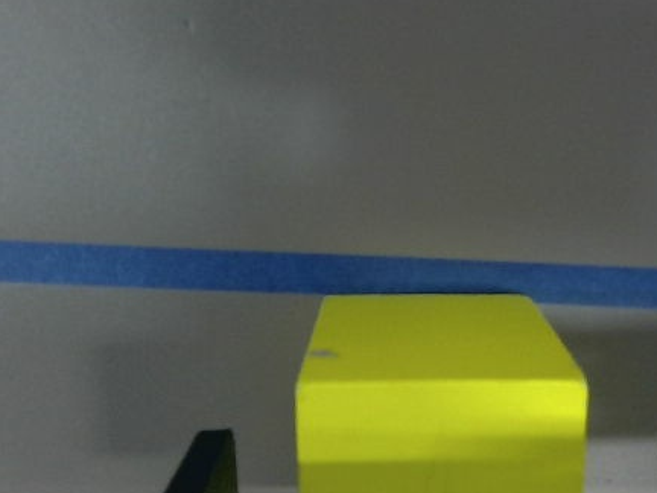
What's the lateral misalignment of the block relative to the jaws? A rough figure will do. 4 millimeters to the left
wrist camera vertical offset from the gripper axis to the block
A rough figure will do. 27 millimeters up
